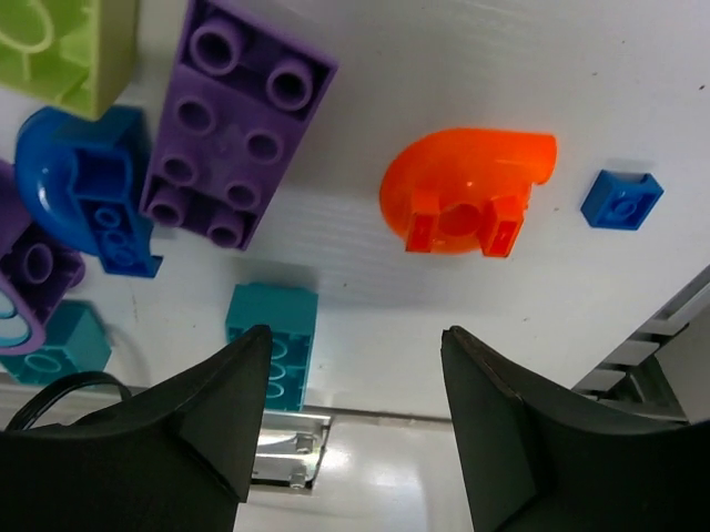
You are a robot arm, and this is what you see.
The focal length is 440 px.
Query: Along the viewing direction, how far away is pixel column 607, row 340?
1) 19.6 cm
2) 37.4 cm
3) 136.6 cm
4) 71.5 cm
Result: 1) 19.6 cm
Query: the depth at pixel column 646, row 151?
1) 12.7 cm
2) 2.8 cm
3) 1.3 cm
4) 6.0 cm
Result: 1) 12.7 cm
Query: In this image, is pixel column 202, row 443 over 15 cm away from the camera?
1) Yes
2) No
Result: 2) No
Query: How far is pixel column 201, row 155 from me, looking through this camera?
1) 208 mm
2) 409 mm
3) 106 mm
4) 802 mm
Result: 3) 106 mm
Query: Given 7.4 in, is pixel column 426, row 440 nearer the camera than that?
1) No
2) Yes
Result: 1) No
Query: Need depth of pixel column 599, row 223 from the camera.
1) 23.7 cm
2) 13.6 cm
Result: 2) 13.6 cm
